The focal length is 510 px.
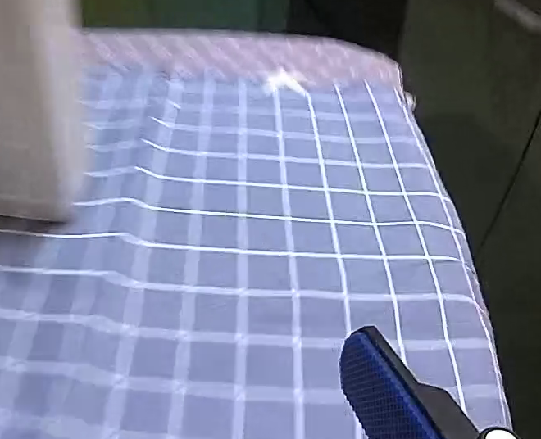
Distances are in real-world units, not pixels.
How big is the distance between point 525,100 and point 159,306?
0.67 meters

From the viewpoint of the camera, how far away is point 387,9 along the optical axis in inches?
39.43

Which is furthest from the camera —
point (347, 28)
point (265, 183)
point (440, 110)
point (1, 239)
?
point (347, 28)

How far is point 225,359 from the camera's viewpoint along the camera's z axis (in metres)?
0.22

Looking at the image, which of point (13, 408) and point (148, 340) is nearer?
point (13, 408)

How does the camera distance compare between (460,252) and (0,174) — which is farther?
(460,252)

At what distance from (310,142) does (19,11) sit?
21.7 centimetres

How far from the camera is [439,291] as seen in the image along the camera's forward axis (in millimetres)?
263

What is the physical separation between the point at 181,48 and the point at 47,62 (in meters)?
0.25

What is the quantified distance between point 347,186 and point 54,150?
177 millimetres

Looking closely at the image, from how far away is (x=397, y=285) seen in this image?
26.4 cm

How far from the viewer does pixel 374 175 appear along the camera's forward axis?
1.079 ft

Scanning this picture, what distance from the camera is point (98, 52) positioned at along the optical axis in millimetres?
421

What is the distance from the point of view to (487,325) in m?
0.26

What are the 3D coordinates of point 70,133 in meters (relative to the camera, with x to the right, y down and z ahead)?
(-0.102, -0.045, 0.242)

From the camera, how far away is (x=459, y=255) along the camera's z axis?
284 millimetres

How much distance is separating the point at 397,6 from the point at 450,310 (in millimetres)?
871

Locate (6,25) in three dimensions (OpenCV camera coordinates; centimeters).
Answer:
(-10.6, -8.2, 17.8)

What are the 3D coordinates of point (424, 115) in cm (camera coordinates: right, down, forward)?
(31.6, -20.0, 96.7)

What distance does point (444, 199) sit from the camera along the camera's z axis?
322 mm

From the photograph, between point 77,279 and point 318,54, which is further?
point 318,54

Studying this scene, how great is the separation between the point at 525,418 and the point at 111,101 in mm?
808

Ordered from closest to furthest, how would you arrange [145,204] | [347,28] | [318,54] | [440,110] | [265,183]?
[145,204], [265,183], [318,54], [440,110], [347,28]
